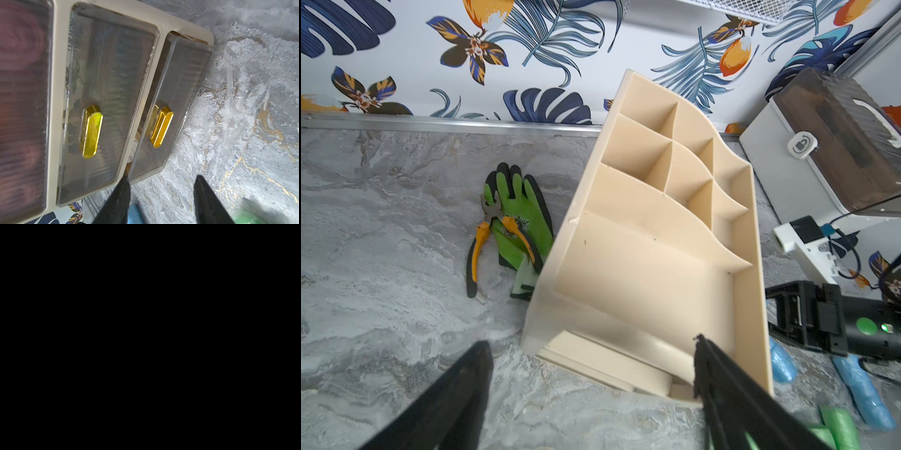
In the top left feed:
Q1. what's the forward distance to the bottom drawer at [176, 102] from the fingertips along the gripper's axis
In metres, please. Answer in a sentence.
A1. The remaining forward travel before the fingers are even with the bottom drawer at [176, 102] is 0.100 metres.

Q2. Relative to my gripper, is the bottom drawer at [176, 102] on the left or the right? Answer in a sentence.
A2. Aligning the TCP with the bottom drawer at [176, 102] requires a shift to the right.

